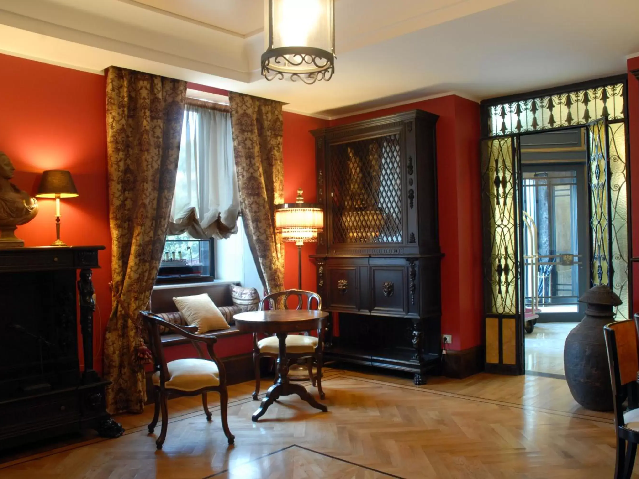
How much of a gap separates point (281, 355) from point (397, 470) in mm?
1498

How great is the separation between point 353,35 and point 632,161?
93.7 inches

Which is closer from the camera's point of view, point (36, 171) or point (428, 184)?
point (36, 171)

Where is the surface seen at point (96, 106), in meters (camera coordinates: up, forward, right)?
(1.06, 4.53, -1.78)

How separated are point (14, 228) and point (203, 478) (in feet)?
6.96

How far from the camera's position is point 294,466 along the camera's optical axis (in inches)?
131

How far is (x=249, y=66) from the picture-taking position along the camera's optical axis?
497cm

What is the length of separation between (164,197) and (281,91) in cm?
152

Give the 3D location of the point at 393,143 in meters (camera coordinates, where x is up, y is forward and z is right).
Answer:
(0.94, 5.51, 0.72)

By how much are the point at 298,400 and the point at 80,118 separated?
2859 mm

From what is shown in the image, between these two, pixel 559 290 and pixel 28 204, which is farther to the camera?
pixel 559 290

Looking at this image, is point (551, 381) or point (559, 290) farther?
point (559, 290)

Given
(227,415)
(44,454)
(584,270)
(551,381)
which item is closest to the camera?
(44,454)

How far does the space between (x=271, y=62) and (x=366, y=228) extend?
258 cm

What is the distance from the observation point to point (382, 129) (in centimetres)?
553

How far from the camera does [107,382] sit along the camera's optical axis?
401 centimetres

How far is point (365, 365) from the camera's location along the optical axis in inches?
221

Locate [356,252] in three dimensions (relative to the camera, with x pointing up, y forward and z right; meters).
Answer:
(-0.13, 5.70, 0.38)

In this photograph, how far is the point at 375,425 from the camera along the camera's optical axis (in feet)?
13.1

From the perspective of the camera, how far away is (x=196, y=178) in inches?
208

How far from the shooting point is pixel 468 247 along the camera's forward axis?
558 cm

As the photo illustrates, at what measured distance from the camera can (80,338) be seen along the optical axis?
14.3 feet

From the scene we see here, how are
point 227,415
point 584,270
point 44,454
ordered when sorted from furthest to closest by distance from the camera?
point 584,270, point 227,415, point 44,454
